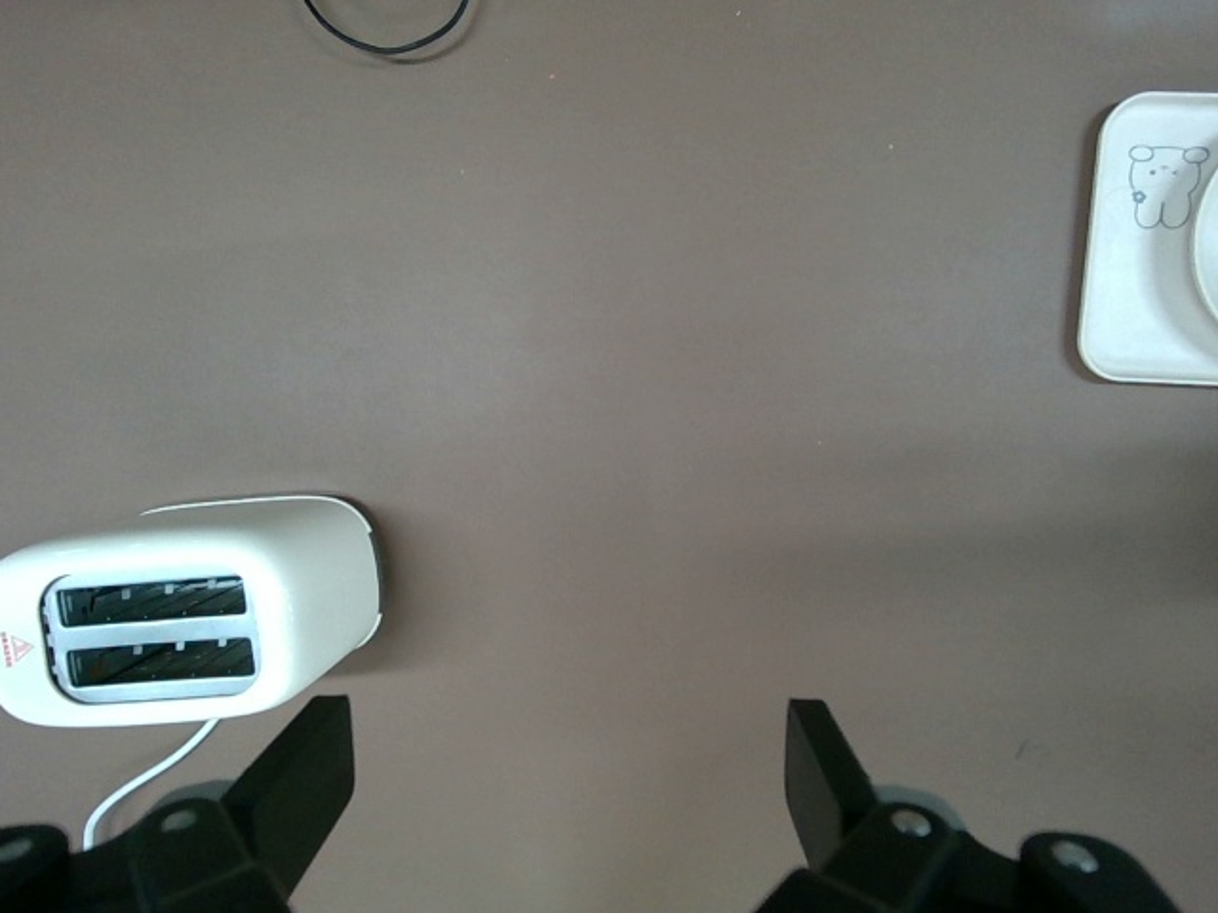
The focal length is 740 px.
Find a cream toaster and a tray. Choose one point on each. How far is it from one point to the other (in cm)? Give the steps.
Cream toaster: pixel (193, 615), depth ≈ 50.7 cm
Tray: pixel (1142, 286), depth ≈ 57.6 cm
Offset in the image plane ≈ 75.0 cm
Depth offset = 57.6 − 50.7 = 6.9 cm
Total distance = √(offset in the image plane² + depth offset²) = √(75.0² + 6.9²) = 75.3 cm
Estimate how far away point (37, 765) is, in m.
0.654
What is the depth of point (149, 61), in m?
0.599
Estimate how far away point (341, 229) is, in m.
0.604
